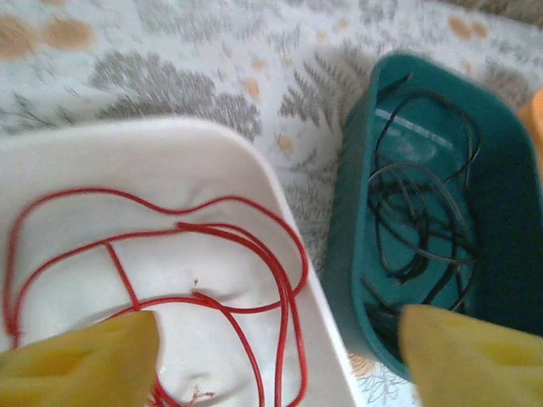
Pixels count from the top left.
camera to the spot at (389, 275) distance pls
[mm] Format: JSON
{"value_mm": 260}

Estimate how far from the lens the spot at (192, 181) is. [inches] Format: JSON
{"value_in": 8.7}

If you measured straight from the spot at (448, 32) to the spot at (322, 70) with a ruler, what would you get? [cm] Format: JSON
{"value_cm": 22.5}

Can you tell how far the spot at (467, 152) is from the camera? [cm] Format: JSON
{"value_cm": 30.7}

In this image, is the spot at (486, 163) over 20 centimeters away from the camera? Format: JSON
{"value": true}

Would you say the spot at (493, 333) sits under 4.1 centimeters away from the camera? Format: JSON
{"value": false}

